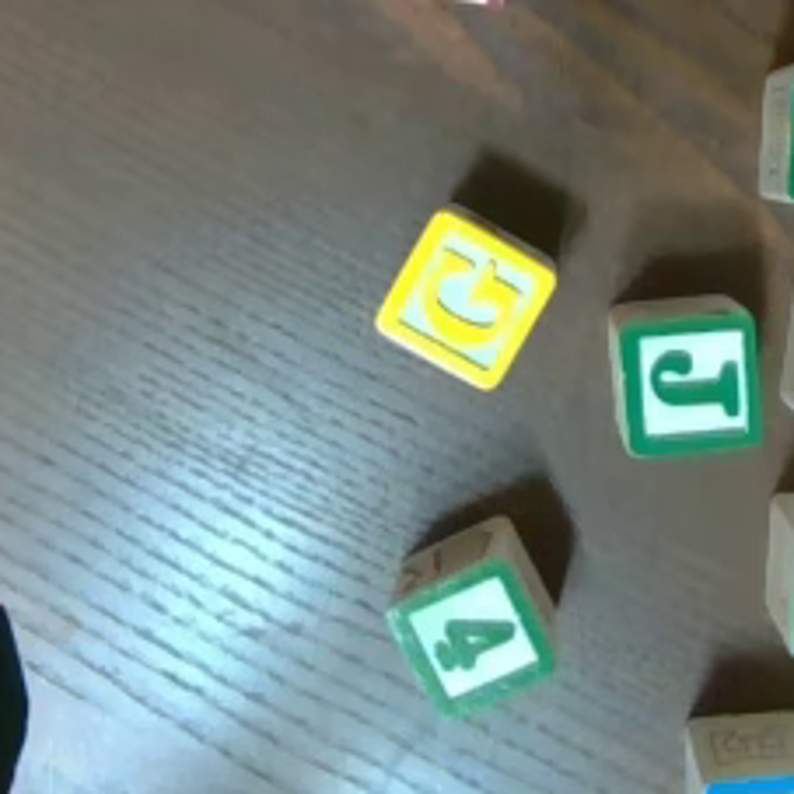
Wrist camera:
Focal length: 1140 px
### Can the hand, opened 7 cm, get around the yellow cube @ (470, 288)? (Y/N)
Y

